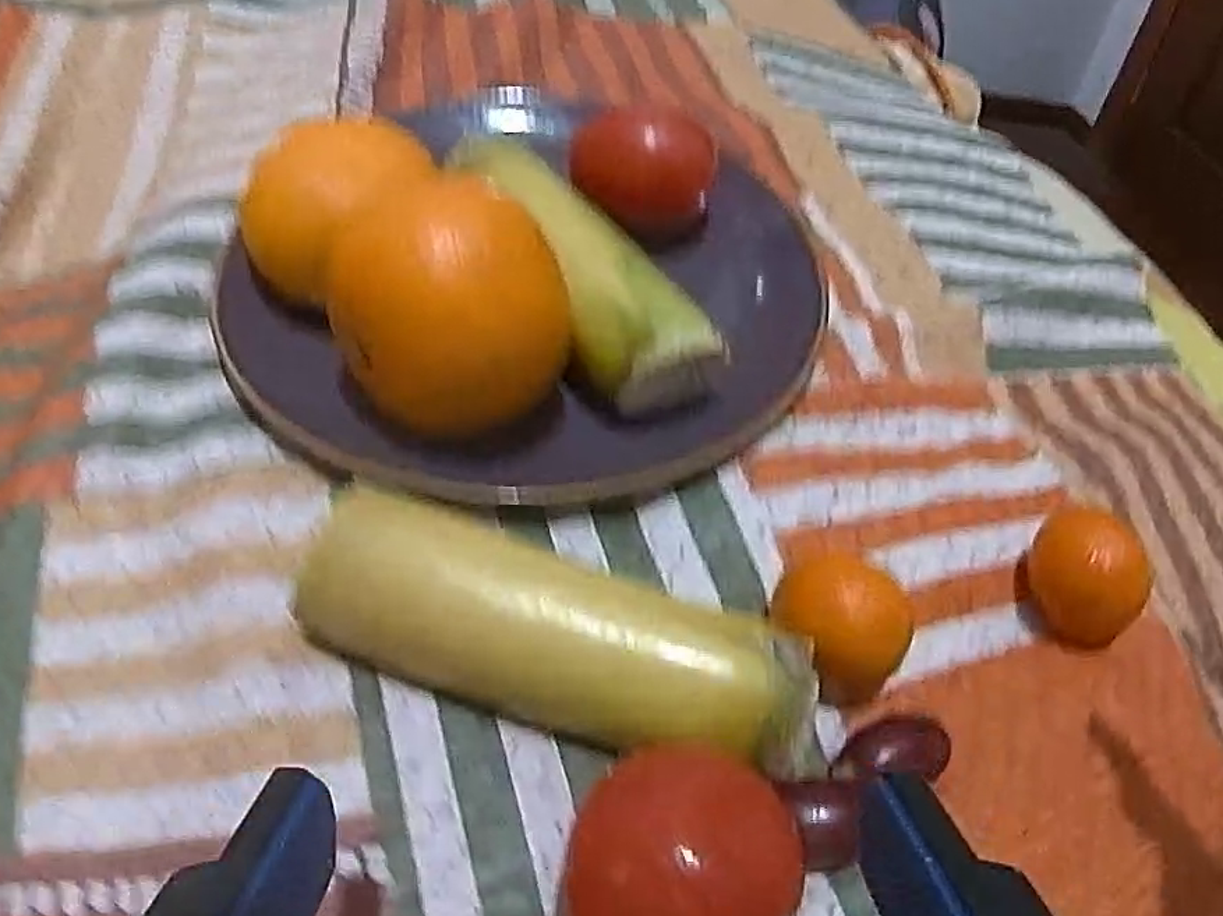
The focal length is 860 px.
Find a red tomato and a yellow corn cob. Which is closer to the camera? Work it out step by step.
Red tomato: at (679, 887), depth: about 13.4 cm
Yellow corn cob: at (416, 591), depth: about 17.0 cm
Depths: 13.4 < 17.0
Answer: red tomato
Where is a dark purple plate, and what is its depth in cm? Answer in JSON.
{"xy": [756, 276], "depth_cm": 27.0}
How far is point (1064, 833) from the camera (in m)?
0.176
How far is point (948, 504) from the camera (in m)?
0.236
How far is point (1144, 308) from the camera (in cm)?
32.4
